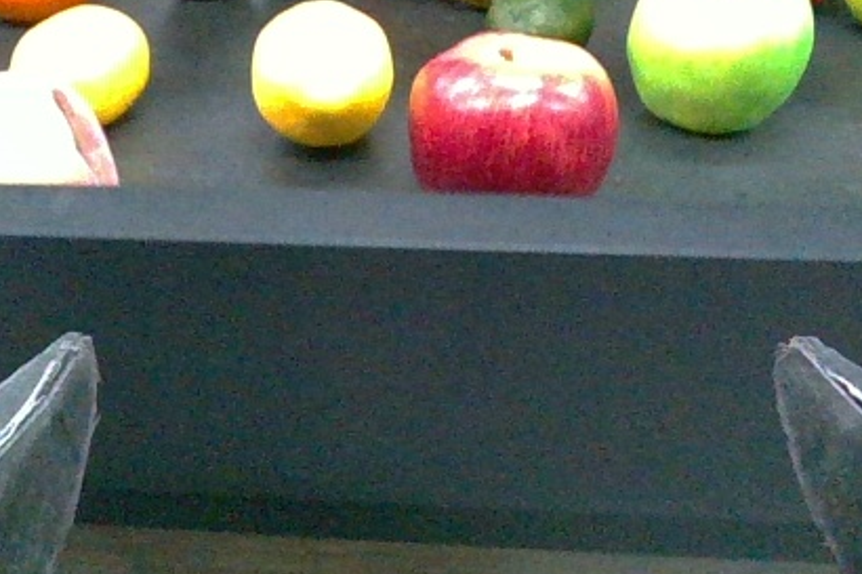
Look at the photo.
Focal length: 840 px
- gripper lateral delta to the red apple at column 509, row 112: right by 0.045 m
- TCP lateral offset to the green apple at column 720, row 43: right by 0.154 m
- the red apple at column 509, row 112 ahead of fingertips along the gripper's pointing direction: 0.199 m
- approach-axis distance from the gripper tips to the green apple at column 720, row 43: 0.286 m
